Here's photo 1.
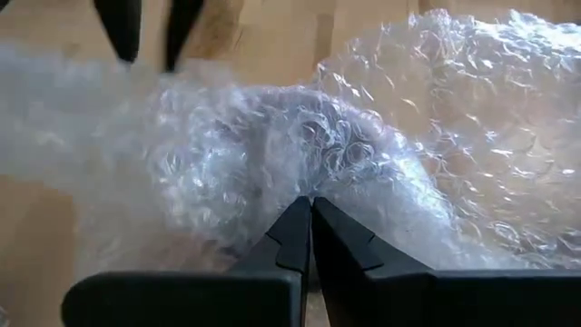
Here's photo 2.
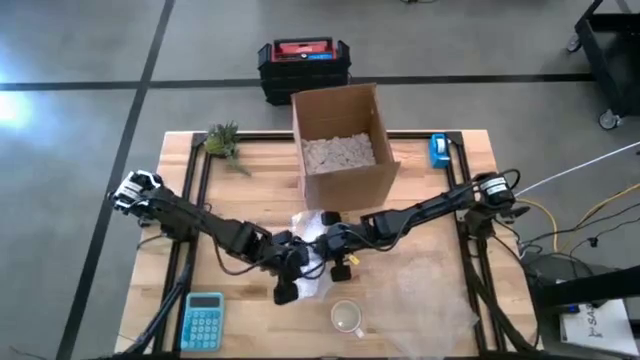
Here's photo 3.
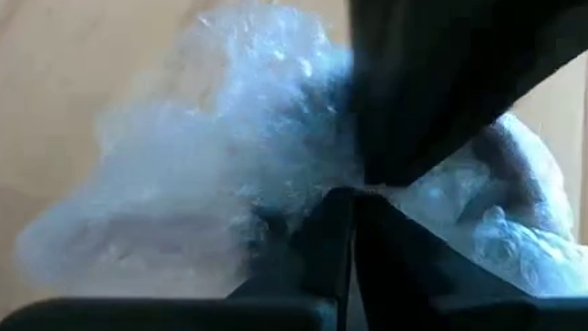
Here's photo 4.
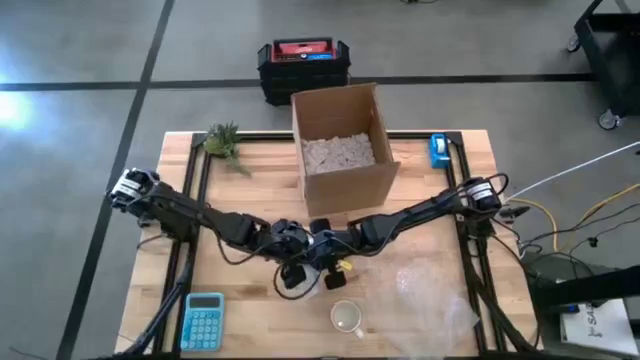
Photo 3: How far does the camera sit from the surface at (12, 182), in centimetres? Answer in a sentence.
That's 13.6 cm.

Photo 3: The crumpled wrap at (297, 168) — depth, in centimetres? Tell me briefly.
Depth: 12.1 cm.

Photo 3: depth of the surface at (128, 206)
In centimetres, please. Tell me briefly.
Approximately 12.4 cm.

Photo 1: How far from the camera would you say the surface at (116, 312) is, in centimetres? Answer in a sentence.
It's 3.4 cm away.

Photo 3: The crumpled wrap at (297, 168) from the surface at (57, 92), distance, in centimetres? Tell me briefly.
About 8.5 cm, straight-line.

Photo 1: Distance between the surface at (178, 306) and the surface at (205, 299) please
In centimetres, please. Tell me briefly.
Just about 0.3 cm.

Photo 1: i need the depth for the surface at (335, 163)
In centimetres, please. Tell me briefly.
Estimated at 11.6 cm.

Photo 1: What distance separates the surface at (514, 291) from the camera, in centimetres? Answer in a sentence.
I'd say 3.4 cm.

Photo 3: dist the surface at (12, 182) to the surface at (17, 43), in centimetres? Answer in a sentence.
The distance is about 4.8 cm.

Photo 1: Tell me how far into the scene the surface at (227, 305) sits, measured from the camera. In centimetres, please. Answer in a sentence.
The camera is 3.4 cm from the surface at (227, 305).

